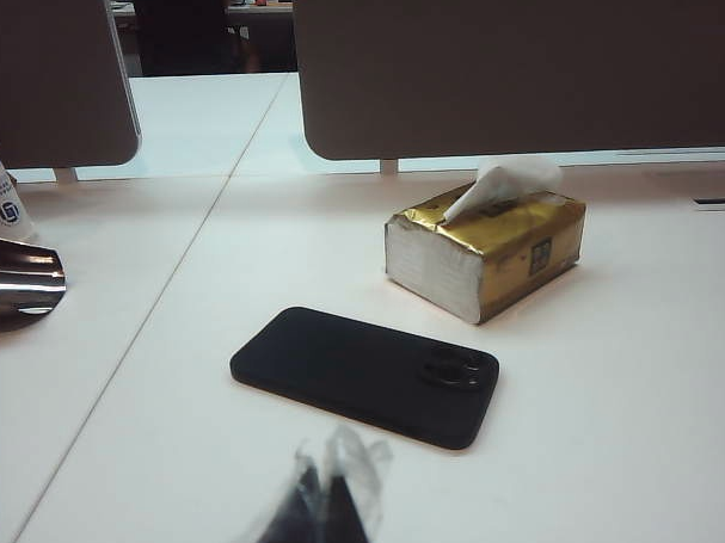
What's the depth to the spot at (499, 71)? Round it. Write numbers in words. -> sixty-one centimetres
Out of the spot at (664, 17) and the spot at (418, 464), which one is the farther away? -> the spot at (664, 17)
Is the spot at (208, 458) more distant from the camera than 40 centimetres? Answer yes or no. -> no
